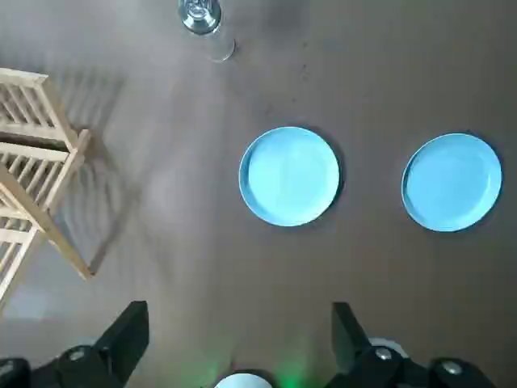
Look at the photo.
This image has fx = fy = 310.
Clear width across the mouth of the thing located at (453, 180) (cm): 16.7cm
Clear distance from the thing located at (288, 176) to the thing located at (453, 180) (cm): 12.0cm
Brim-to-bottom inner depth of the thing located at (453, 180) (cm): 1.2cm
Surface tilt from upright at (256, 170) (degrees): 89 deg
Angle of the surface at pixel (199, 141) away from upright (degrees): 90 deg
